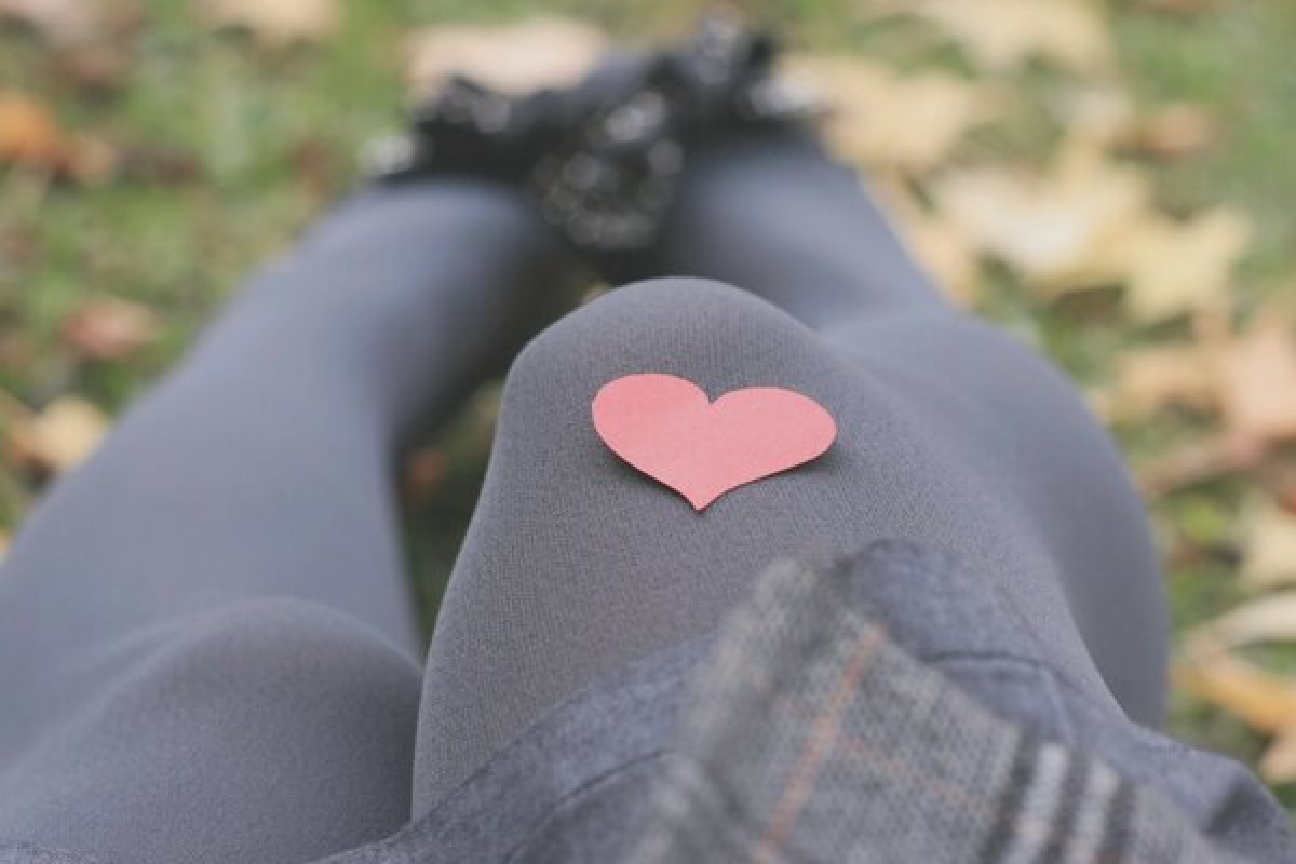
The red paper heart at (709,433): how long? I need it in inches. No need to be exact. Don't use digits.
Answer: three inches
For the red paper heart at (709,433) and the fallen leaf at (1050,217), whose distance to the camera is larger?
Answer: the fallen leaf
